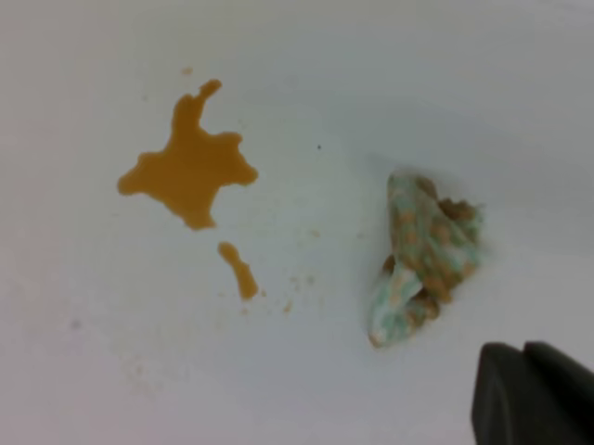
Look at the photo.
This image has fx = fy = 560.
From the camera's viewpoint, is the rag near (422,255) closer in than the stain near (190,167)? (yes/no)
yes

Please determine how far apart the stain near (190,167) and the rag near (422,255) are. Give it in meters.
0.187 meters

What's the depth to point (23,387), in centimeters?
37.6 centimeters

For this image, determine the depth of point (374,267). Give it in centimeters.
39.9 centimeters

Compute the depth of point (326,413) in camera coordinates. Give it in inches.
14.4 inches

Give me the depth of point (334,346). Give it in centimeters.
37.9 centimeters

